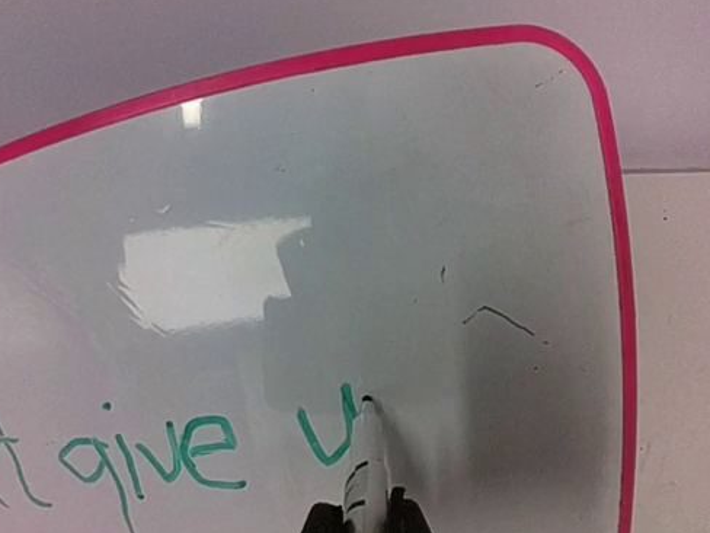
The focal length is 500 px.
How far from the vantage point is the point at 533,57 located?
12.7 cm

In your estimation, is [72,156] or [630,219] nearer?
[72,156]

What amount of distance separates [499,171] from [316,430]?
9.1cm

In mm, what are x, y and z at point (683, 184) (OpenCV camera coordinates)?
(335, -85, 435)

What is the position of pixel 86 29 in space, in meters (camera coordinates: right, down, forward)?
(-0.323, -0.285, 0.501)

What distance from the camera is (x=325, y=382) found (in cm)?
14.1

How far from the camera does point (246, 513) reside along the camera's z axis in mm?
147

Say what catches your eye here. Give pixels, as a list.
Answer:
- marker [367, 460]

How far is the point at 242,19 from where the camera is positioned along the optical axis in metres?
0.471

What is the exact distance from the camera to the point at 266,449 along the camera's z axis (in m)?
0.144

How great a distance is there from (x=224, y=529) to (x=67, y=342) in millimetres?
80

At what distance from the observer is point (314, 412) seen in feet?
0.466

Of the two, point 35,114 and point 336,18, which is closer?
point 336,18

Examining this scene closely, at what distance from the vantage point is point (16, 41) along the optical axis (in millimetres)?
522

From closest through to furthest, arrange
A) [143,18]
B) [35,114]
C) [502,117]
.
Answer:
[502,117]
[143,18]
[35,114]

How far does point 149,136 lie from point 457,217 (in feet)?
0.292

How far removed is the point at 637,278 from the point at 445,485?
308 millimetres

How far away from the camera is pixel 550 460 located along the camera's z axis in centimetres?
14.4
